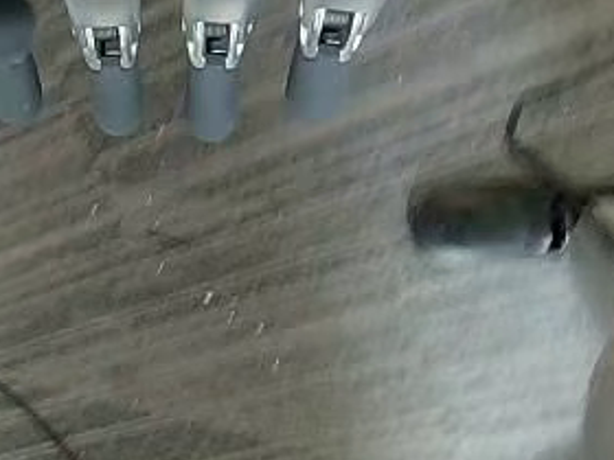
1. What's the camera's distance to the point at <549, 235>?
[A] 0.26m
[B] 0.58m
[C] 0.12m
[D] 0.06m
B
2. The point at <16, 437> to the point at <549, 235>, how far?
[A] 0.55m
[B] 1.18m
A
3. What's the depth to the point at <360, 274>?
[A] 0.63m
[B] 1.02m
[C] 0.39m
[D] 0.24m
A
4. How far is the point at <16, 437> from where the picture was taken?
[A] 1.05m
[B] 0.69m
B
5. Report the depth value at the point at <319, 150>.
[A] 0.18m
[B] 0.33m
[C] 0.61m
C
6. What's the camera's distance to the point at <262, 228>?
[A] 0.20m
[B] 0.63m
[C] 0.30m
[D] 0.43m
B
